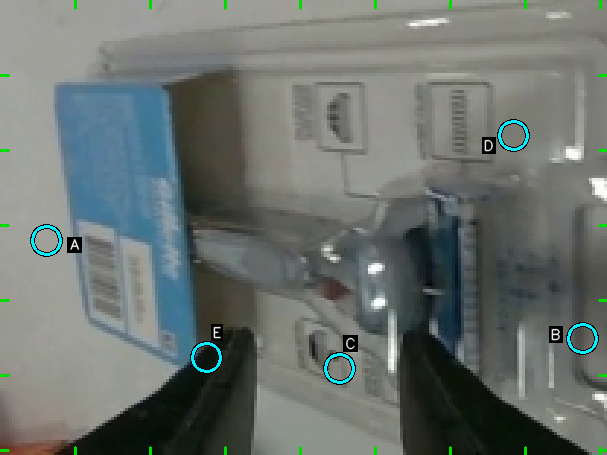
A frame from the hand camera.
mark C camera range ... 21 cm
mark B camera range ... 15 cm
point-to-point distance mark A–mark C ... 18 cm
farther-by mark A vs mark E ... 22 cm
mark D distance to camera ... 16 cm
